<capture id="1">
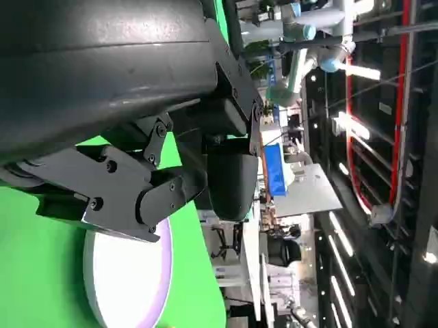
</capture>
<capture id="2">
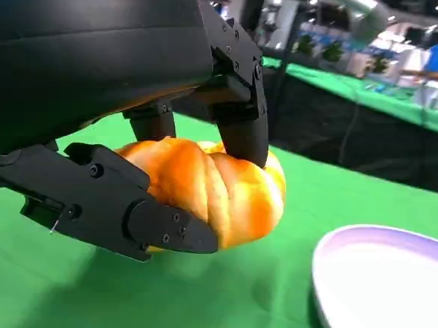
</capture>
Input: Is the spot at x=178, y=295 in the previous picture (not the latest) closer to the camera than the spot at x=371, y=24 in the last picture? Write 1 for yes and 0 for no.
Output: 1
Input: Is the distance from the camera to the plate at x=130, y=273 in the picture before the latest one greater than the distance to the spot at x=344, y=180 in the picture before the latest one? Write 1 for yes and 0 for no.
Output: 0
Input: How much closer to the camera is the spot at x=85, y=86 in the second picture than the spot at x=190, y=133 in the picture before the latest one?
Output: 39.0 in.
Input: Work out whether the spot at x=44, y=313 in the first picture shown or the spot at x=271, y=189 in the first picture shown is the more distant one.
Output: The spot at x=271, y=189 in the first picture shown.
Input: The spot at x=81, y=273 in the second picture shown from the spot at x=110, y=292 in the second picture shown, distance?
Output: 0.9 in.
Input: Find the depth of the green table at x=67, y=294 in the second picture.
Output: 6.2 in.
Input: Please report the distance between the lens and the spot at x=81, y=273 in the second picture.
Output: 6.8 in.
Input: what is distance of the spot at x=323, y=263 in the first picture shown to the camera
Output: 209.7 in.
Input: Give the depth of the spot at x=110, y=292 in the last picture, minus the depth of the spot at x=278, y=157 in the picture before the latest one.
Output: -41.6 in.
